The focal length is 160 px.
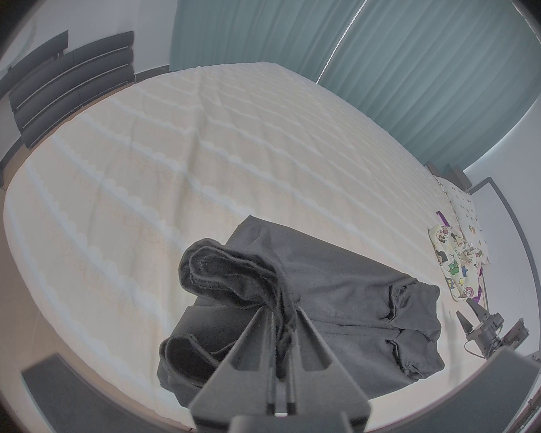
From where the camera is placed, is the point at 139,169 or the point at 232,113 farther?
the point at 232,113

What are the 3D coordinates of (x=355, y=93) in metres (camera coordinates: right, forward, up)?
(0.691, 1.051, 1.041)

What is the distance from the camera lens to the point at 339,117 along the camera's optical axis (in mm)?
573

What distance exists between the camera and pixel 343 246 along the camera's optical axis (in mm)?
231

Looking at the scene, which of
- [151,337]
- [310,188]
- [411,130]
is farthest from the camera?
[411,130]

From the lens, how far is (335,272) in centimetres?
19.5

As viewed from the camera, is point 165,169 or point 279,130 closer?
point 165,169

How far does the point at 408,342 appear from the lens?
0.533 feet

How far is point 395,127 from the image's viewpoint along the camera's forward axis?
1.095 m

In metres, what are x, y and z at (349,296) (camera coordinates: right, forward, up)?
(0.105, 0.184, -0.106)

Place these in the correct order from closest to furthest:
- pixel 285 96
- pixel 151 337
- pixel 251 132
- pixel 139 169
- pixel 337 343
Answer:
1. pixel 151 337
2. pixel 337 343
3. pixel 139 169
4. pixel 251 132
5. pixel 285 96

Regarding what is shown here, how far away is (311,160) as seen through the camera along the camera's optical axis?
0.318 m

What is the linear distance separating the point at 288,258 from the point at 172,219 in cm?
14.3

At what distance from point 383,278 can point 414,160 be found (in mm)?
1178

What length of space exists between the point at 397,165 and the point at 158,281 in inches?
33.28

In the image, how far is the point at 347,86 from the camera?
3.396ft

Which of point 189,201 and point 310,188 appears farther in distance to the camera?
point 310,188

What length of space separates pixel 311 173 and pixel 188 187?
0.212 m

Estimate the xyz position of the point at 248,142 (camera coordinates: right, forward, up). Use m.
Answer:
(-0.040, 0.279, 0.134)

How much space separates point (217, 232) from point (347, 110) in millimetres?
925

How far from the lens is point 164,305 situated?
12.4cm

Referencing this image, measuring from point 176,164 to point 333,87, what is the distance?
4.898ft

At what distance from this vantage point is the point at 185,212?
178 millimetres
